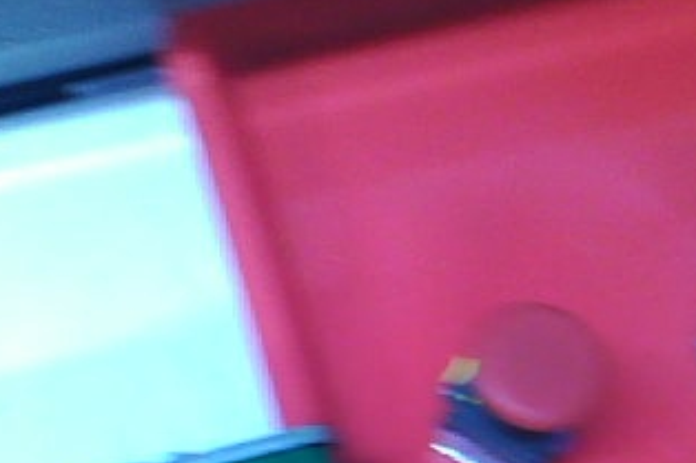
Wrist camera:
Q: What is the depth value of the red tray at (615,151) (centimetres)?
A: The red tray at (615,151) sits about 41.5 cm away.
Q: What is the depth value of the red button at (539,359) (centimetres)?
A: The red button at (539,359) sits about 30.9 cm away.
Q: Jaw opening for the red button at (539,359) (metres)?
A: Looks like 0.034 m.
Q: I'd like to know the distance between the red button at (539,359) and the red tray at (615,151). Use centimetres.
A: Best guess: 14.6 cm.
